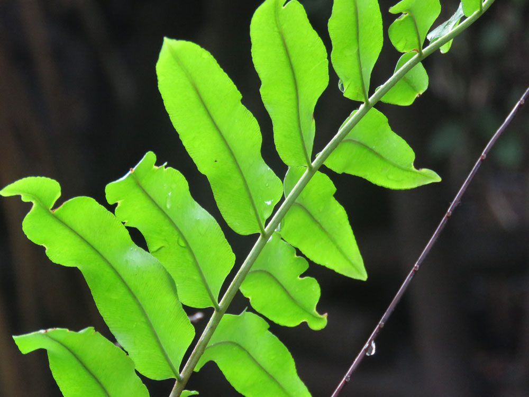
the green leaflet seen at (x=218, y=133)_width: 1 inch
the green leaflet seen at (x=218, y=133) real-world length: 3 inches
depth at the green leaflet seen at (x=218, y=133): 11 inches
